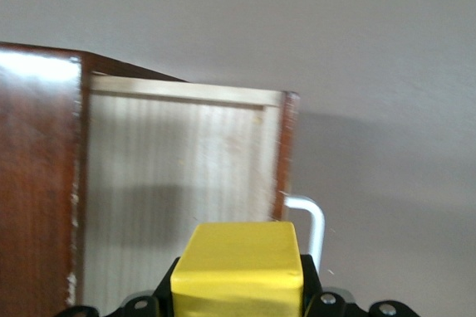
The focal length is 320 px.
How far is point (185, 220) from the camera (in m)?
0.272
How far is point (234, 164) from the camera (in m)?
0.270
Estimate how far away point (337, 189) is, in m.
0.394
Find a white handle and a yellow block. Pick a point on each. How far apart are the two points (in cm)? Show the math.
White handle: pixel (292, 202), depth ~ 24.5 cm
Yellow block: pixel (238, 277), depth ~ 11.9 cm
Difference in the image plane ~ 3.3 cm
Depth difference = 24.5 - 11.9 = 12.6 cm
Straight-line distance = sqrt(difference in the image plane**2 + depth difference**2) = sqrt(3.3**2 + 12.6**2) = 13.0 cm
